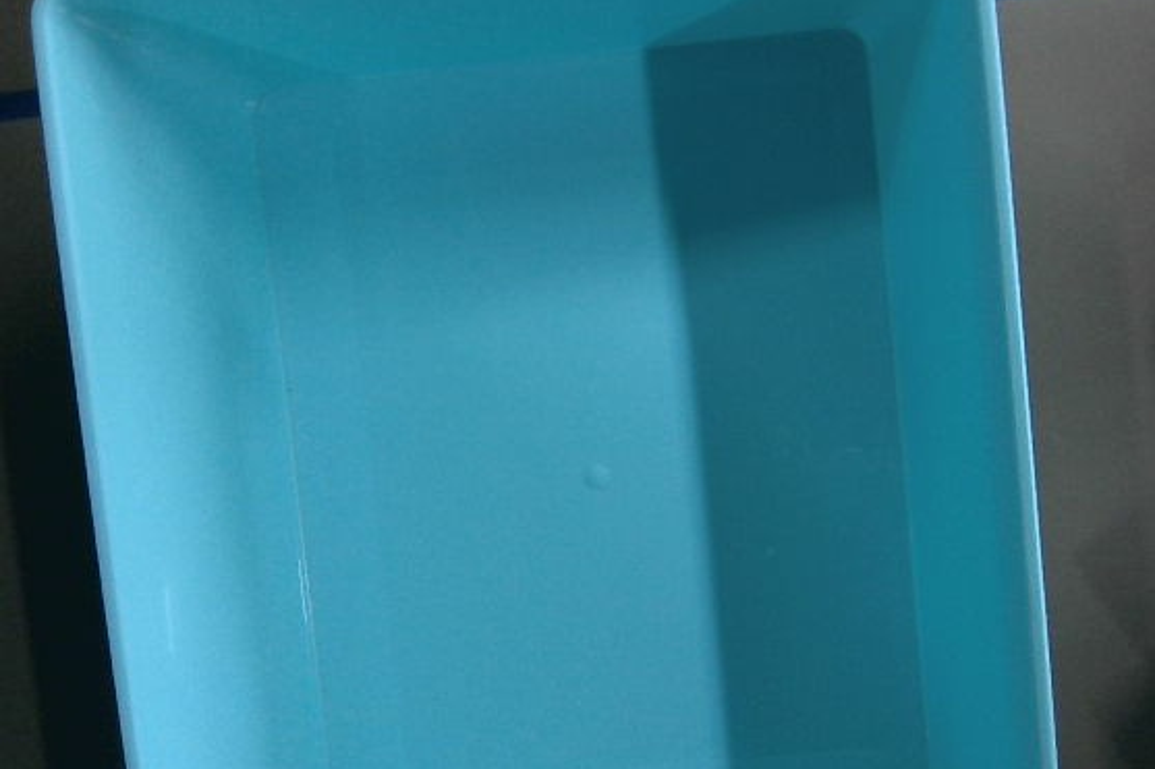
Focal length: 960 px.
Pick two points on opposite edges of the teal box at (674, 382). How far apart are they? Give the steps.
True size ≈ 24.5 cm
Opposite edges: (86, 435), (1021, 351)
Size in the image = √((1021 − 86)² + (435 − 351)²) = 939 px
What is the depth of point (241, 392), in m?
0.328
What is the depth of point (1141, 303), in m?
0.345
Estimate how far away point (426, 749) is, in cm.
35.6
